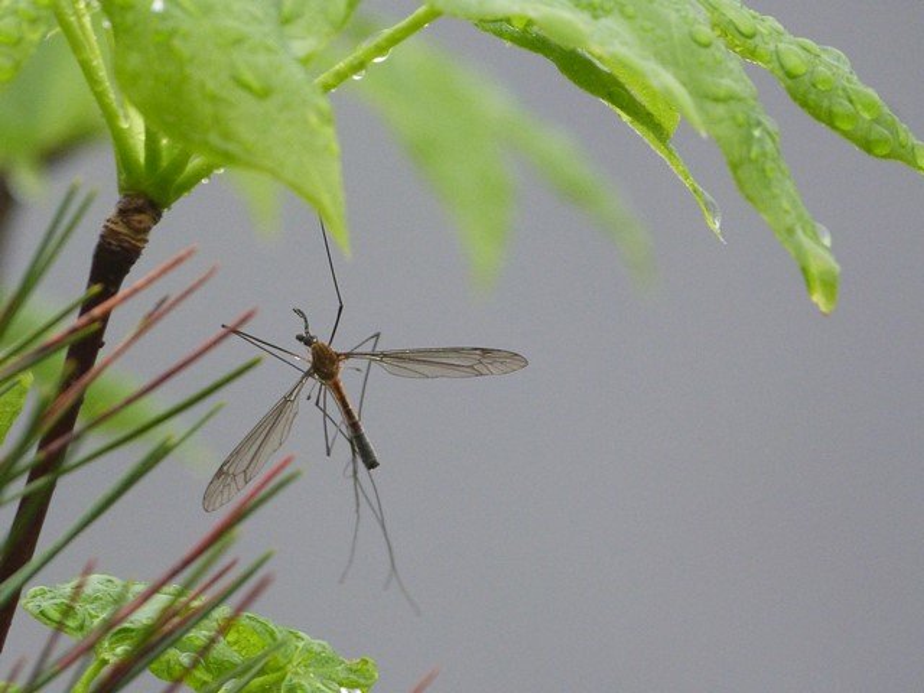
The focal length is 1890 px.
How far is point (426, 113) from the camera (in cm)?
26.4
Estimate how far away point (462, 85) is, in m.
0.27
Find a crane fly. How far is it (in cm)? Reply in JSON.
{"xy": [332, 384], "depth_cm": 19.1}
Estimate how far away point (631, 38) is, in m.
0.13
